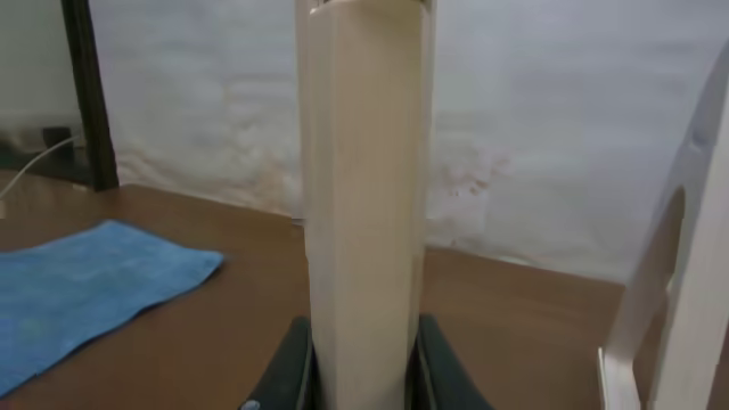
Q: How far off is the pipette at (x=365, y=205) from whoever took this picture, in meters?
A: roughly 0.067m
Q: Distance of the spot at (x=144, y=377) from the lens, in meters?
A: roughly 0.329m
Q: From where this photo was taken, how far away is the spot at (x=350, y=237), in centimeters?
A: roughly 6.8cm
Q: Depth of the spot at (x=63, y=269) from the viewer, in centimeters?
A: roughly 50.1cm
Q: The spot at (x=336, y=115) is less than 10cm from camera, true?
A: yes
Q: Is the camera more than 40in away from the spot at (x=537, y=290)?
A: no
